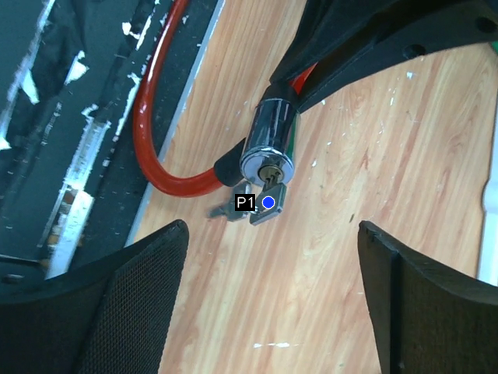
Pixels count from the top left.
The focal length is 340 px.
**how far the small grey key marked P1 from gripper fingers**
15 millimetres

